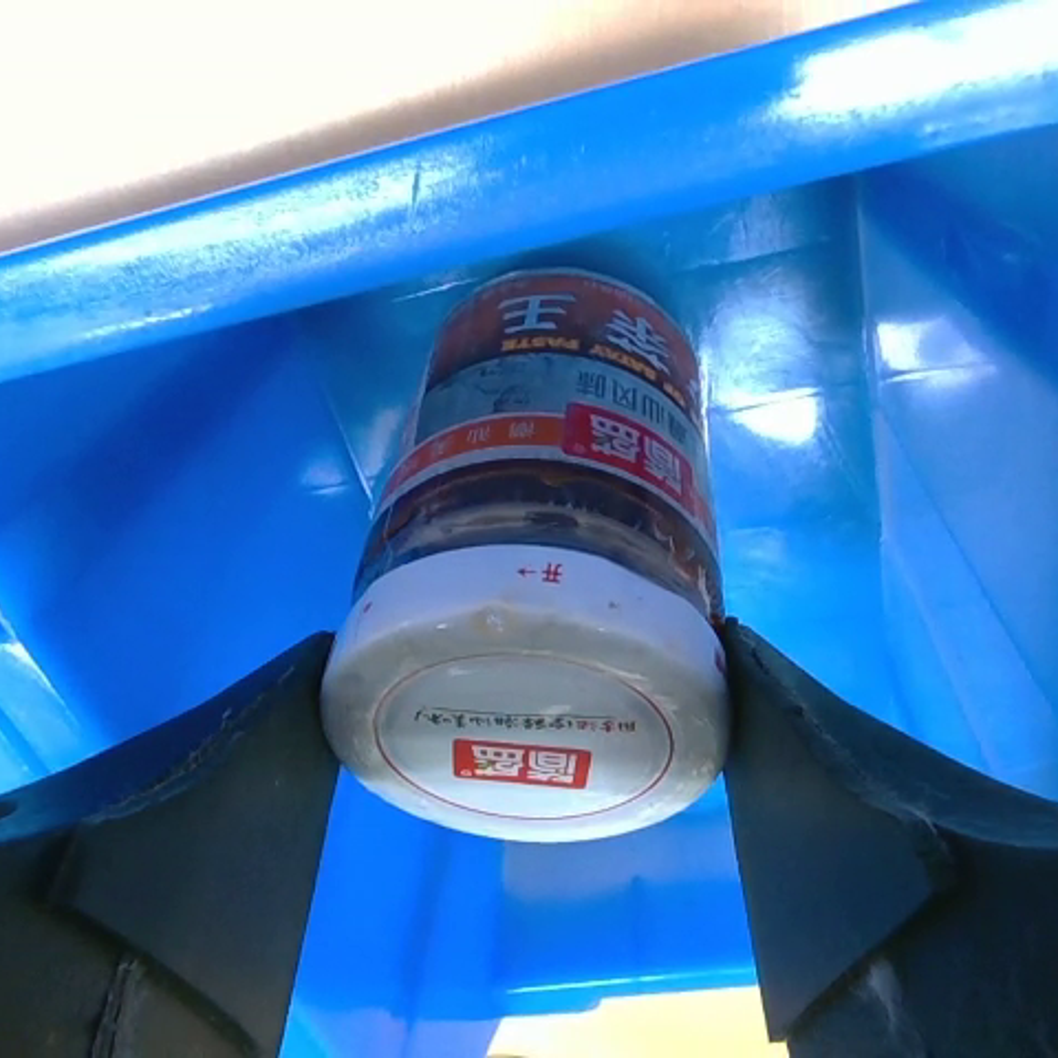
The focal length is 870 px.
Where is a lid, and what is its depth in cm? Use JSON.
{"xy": [521, 693], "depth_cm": 11.4}
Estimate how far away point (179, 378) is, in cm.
15.0
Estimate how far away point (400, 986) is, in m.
0.249
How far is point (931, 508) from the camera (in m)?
0.169
